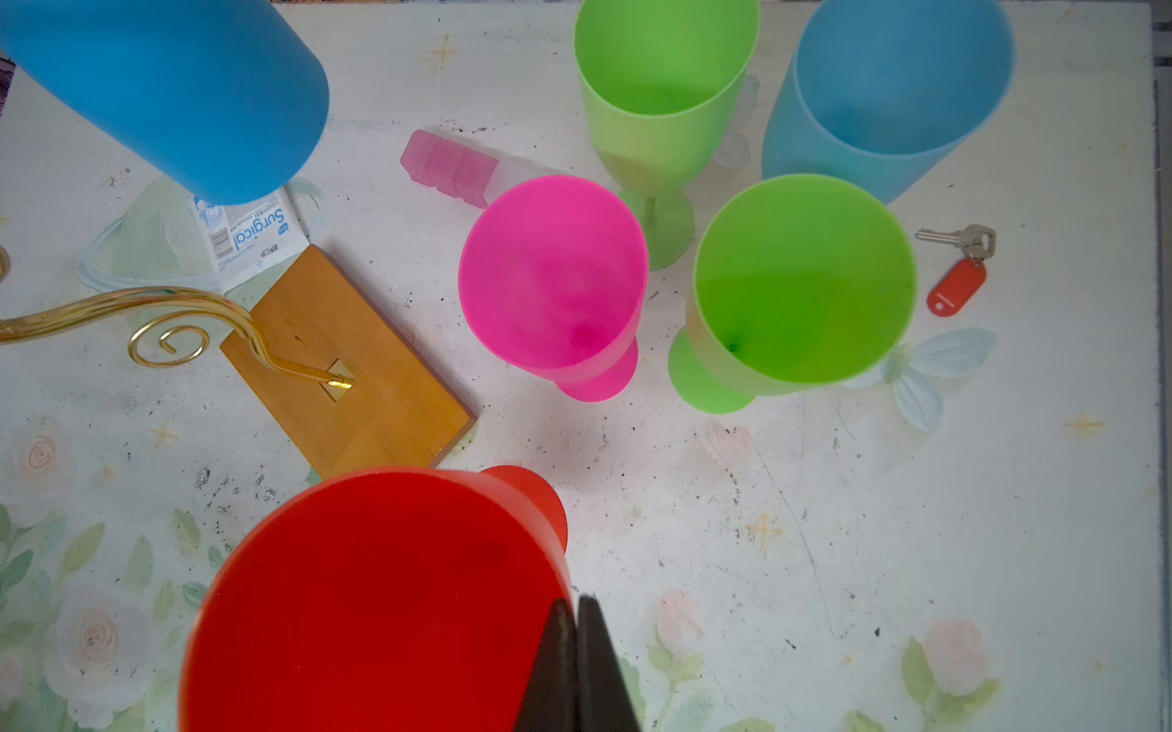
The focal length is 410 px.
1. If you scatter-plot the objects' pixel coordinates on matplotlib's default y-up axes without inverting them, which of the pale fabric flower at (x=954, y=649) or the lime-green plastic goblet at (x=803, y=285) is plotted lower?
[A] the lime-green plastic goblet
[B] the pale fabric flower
[A]
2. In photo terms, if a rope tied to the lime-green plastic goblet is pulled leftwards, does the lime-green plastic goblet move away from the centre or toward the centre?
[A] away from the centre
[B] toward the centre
[B]
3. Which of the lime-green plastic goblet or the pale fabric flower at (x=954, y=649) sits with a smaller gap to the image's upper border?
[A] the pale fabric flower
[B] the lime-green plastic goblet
[B]
